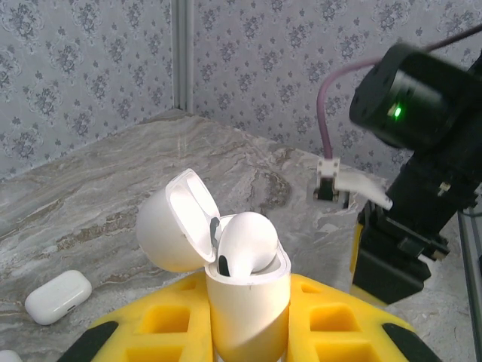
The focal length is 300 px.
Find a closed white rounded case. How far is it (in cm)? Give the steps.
Pixel: (58, 296)
Edges: (48, 281), (68, 311)
Size in the image = sqrt((68 - 48)^2 + (311 - 281)^2) = 36 px
Actual size: about 4.1 cm
Depth = focal length * actual size / size in the image = 300 * 4.1 / 36 = 34.2 cm
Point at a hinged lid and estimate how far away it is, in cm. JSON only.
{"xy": [177, 226], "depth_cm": 7.0}
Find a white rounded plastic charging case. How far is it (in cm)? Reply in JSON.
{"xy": [248, 302], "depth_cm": 6.7}
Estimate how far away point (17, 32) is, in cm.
45.9
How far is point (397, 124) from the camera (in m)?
0.202
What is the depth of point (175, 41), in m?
0.780
